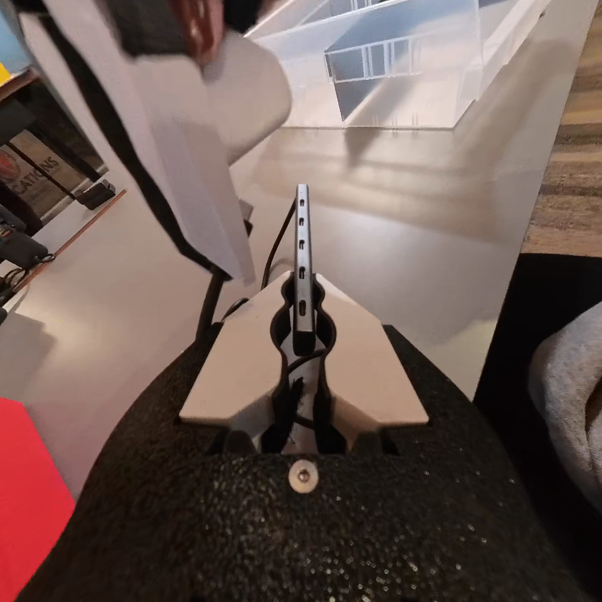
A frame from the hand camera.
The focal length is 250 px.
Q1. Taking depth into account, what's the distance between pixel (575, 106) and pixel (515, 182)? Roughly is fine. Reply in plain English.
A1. Roughly 160 centimeters.

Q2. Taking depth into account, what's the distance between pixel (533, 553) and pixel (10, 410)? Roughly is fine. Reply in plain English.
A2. Roughly 35 centimeters.

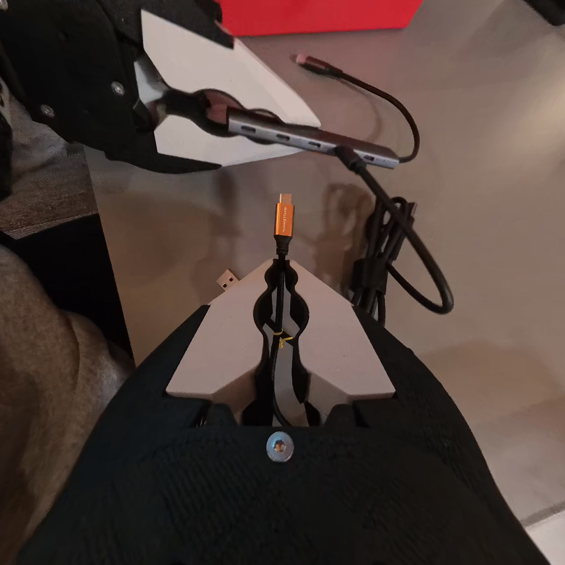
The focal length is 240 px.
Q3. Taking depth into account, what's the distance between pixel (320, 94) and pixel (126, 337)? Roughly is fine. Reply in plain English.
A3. Roughly 32 centimeters.

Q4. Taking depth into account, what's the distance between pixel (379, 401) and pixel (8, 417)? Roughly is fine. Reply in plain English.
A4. Roughly 26 centimeters.

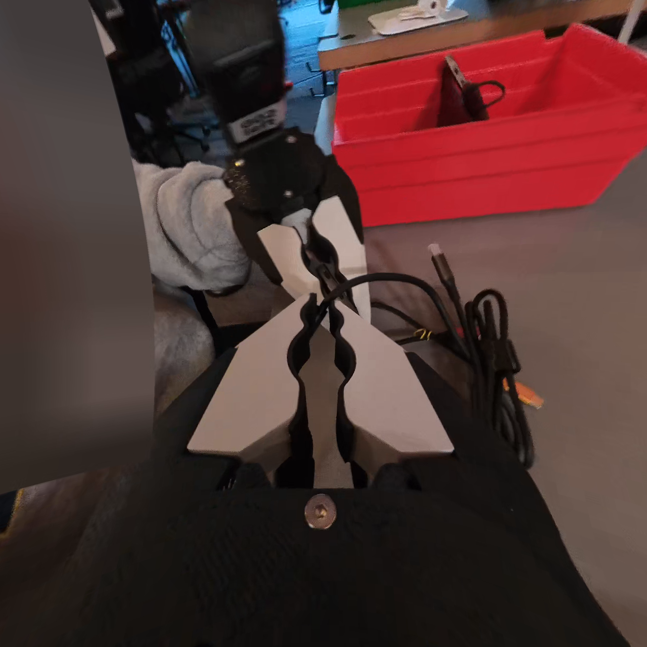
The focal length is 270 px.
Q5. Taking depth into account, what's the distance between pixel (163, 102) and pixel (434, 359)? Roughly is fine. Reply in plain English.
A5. Roughly 292 centimeters.

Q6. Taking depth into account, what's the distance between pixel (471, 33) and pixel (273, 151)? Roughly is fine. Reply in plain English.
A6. Roughly 62 centimeters.

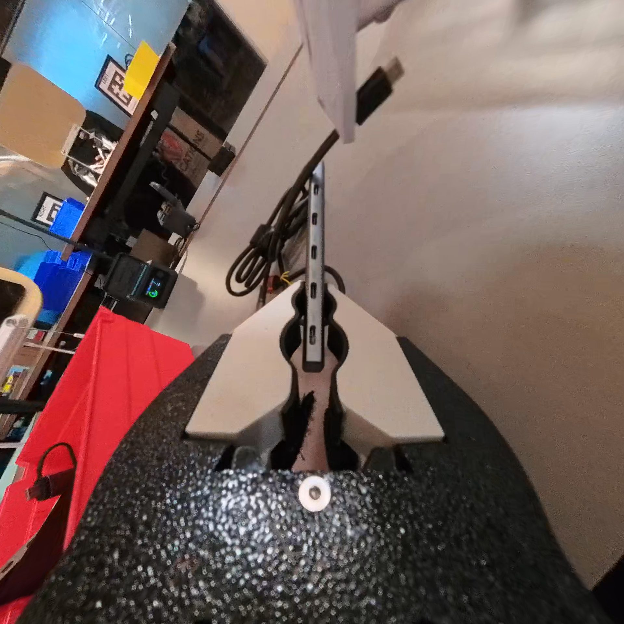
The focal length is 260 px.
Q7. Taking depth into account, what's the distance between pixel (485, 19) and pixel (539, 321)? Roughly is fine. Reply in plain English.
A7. Roughly 24 centimeters.

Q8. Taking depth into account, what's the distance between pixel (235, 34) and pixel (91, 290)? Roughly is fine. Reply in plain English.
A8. Roughly 348 centimeters.

